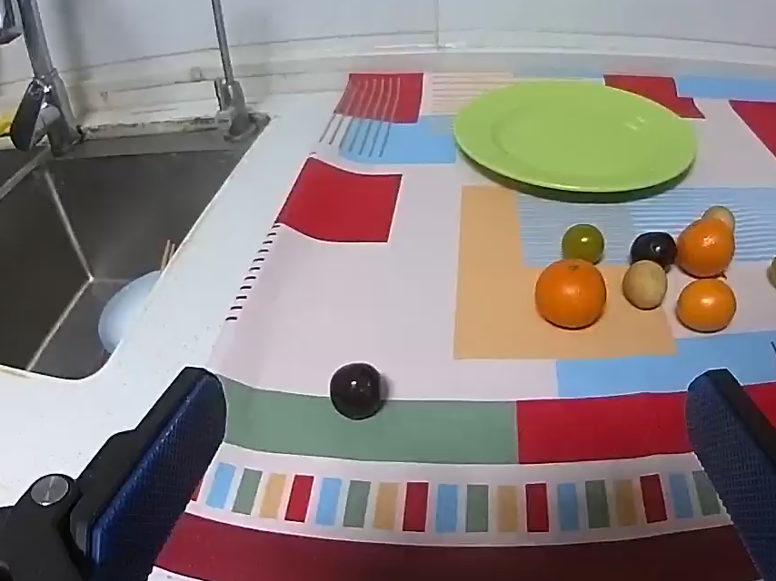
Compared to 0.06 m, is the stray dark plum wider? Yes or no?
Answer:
no
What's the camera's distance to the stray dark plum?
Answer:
approx. 0.256 m
